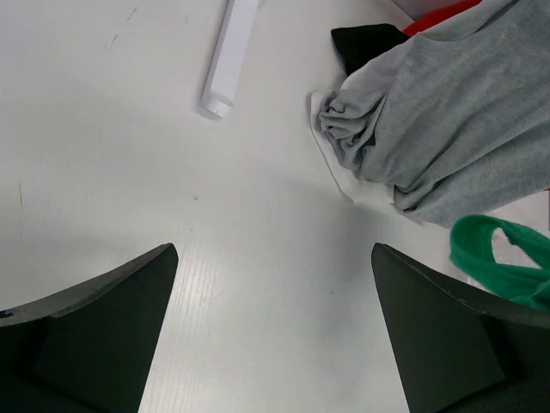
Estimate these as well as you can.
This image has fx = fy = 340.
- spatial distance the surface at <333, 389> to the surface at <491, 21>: 472 mm
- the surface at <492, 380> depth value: 67 mm
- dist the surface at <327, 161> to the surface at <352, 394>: 308 mm
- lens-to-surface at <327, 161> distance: 451 mm
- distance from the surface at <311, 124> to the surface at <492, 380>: 403 mm
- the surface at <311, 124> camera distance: 442 mm
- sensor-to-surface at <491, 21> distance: 375 mm
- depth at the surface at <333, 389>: 422 mm
